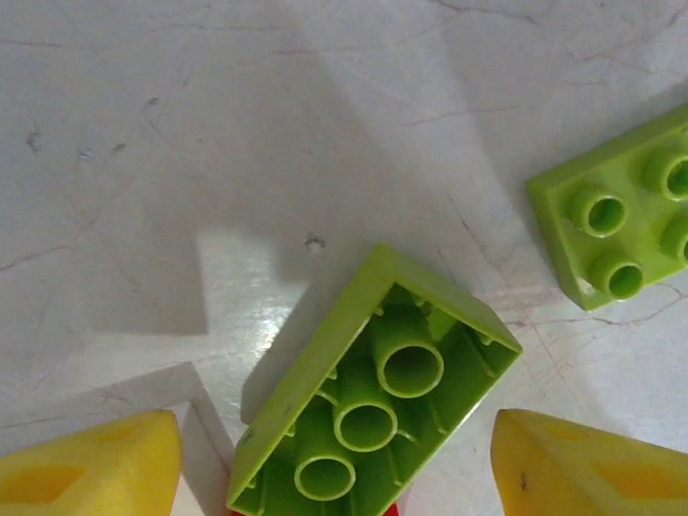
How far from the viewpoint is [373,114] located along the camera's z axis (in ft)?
0.318

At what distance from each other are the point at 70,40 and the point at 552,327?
0.401 ft

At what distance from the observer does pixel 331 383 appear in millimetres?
103

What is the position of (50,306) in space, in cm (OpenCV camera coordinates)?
(-6.7, 1.1, 10.6)

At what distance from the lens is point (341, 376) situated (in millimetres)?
105

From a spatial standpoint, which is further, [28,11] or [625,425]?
[625,425]

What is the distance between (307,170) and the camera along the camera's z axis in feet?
0.328

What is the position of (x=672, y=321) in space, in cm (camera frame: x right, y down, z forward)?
(8.2, 1.6, 12.1)

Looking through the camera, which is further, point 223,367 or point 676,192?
point 223,367

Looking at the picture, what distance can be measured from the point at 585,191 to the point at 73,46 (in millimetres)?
103

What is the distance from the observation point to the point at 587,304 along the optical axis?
0.349 ft

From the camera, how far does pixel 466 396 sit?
3.92 inches

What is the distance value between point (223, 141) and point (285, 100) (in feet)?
0.050

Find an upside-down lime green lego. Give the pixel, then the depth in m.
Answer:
(375,412), 0.105 m

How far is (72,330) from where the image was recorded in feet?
0.358

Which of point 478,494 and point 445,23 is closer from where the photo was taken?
point 445,23

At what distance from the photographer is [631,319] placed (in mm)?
119

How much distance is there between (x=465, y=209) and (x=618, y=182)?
31mm
